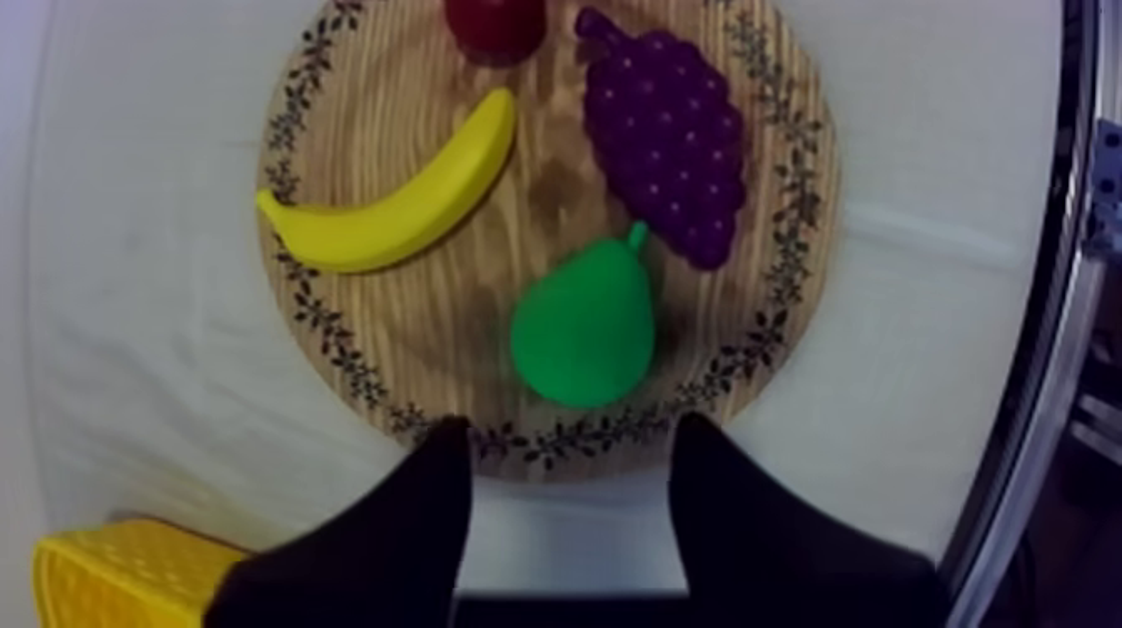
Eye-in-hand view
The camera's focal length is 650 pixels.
The pear near column 581, row 329 measures 6.9 cm across.
From the wooden board near column 399, row 328 to the banana near column 356, row 238 it is 6.6 cm.
When the pear near column 581, row 329 and the wooden board near column 399, row 328 are compared by distance to the camera, the closer is the pear.
